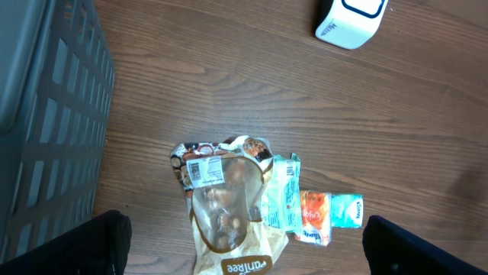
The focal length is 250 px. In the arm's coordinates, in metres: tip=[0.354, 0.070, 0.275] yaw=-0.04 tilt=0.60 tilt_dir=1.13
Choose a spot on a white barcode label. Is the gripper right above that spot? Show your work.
White barcode label: at (206, 173)
Spot straight below the gripper: (195, 179)
Error right in the image ≈ 0.014 m
Error up in the image ≈ 0.009 m
Image right, in the arm's axes = (cos(yaw), sin(yaw)) = (cos(-0.04), sin(-0.04)) = (0.999, -0.040)
Image up, in the arm's axes = (-sin(yaw), cos(yaw)) = (0.040, 0.999)
Move = error right × image right + error up × image up = 0.014 × (0.999, -0.040) + 0.009 × (0.040, 0.999) = (0.014, 0.008) m
New position = tip + move = (0.354, 0.070) + (0.014, 0.008) = (0.368, 0.078) m
Distance to move = √(0.014² + 0.008²) = 0.016 m
Lined up (within 0.02 m)? 0.016 < 0.02, so yes
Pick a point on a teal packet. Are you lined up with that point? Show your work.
Teal packet: at (346, 207)
Spot straight below the gripper: (195, 179)
Error right in the image ≈ 0.241 m
Error up in the image ≈ -0.048 m
Image right, in the arm's axes = (cos(yaw), sin(yaw)) = (cos(-0.04), sin(-0.04)) = (0.999, -0.040)
Image up, in the arm's axes = (-sin(yaw), cos(yaw)) = (0.040, 0.999)
Move = error right × image right + error up × image up = 0.241 × (0.999, -0.040) + (-0.048) × (0.040, 0.999) = (0.239, -0.058) m
New position = tip + move = (0.354, 0.070) + (0.239, -0.058) = (0.593, 0.012) m
Distance to move = √(0.239² + (-0.058)²) = 0.246 m
Lined up (within 0.02 m)? 0.246 ≥ 0.02, so no
